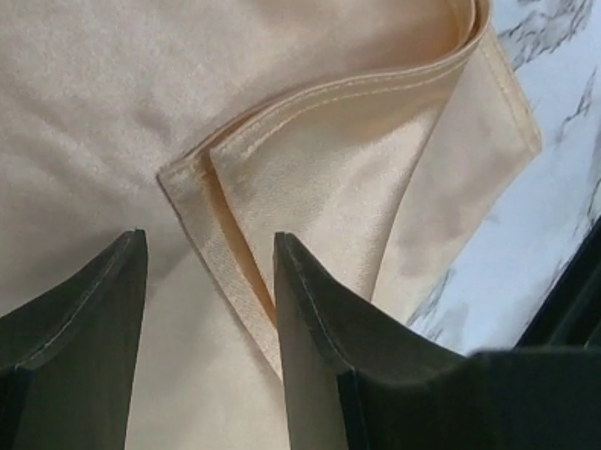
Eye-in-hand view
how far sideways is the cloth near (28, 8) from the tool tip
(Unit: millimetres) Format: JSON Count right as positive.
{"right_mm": -40}
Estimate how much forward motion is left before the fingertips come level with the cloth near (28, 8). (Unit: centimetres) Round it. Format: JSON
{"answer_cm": 3}
